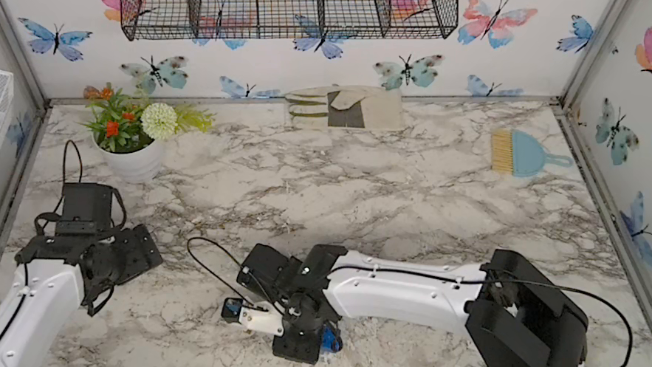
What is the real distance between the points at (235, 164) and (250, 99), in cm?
20.5
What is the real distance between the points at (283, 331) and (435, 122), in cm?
61.8
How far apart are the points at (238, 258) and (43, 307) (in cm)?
48.0
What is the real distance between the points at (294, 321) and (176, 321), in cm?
26.6
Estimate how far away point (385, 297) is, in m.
0.584
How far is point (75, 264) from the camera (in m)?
0.592
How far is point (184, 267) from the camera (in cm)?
97.8
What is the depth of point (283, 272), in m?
0.711
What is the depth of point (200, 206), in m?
1.065
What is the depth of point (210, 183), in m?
1.100
